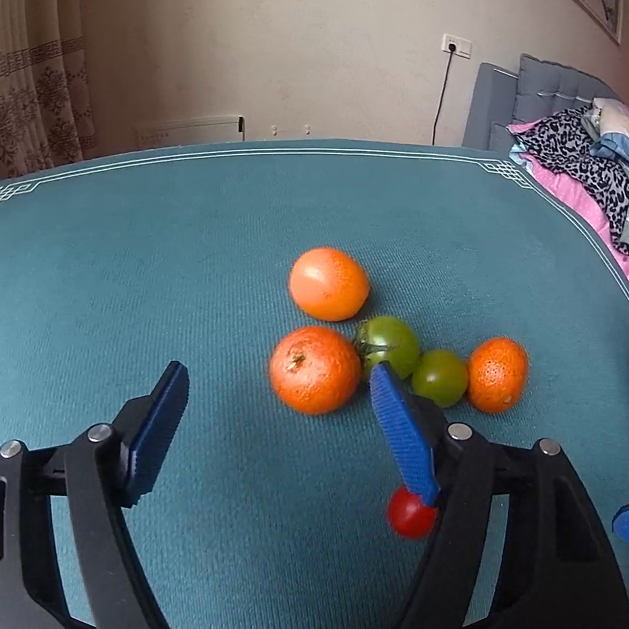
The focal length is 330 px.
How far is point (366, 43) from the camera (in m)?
1.04
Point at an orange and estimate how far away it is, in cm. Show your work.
Pixel: (329, 286)
Opposite edges: (294, 263), (361, 306)
Size in pixels = sqrt((361 - 294)^2 + (306 - 263)^2) = 80 px
Real size ≈ 4.1 cm
Depth = focal length * real size / size in pixels = 330 * 4.1 / 80 = 16.9 cm
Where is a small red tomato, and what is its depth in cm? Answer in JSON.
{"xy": [410, 518], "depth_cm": 9.3}
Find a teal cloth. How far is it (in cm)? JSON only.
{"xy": [52, 300], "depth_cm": 17.4}
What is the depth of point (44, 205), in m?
0.25
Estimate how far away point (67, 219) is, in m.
0.23
